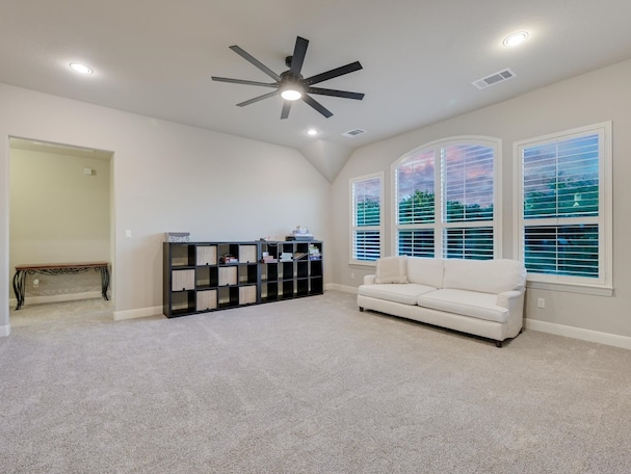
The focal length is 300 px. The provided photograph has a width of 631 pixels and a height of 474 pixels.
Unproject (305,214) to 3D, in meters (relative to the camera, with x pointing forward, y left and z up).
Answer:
(6.51, 0.22, 0.47)

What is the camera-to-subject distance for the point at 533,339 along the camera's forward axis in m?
3.51

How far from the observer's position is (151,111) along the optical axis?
176 inches

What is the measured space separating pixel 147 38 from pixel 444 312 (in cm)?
425

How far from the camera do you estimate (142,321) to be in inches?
168

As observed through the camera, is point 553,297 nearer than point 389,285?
Yes

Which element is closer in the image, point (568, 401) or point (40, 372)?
point (568, 401)

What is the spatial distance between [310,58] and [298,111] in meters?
1.34

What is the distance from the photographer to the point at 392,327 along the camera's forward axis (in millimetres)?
3936

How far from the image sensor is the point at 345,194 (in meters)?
6.63

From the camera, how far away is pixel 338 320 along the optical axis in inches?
169

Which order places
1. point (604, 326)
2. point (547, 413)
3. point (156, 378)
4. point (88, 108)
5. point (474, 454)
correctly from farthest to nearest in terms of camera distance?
point (88, 108) → point (604, 326) → point (156, 378) → point (547, 413) → point (474, 454)

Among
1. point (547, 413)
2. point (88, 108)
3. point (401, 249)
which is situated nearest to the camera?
point (547, 413)

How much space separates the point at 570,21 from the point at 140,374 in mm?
4758

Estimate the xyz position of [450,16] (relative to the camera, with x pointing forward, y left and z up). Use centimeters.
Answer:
(257, -113, 184)

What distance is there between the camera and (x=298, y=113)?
4.55 meters

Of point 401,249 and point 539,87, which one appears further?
point 401,249

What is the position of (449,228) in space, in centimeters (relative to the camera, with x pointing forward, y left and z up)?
(479, -210, 14)

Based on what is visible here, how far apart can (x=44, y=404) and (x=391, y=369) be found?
105 inches

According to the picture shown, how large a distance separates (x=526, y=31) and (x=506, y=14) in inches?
14.6

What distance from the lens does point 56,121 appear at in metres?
3.97

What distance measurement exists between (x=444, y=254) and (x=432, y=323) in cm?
147

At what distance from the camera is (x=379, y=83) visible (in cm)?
367
